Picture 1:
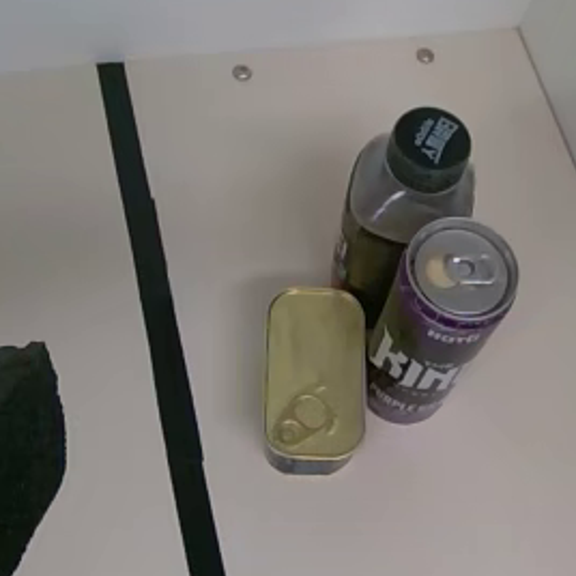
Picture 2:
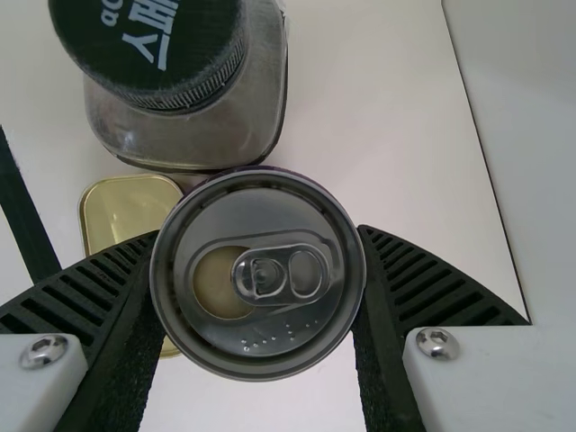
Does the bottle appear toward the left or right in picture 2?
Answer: left
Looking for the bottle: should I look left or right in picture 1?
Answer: right
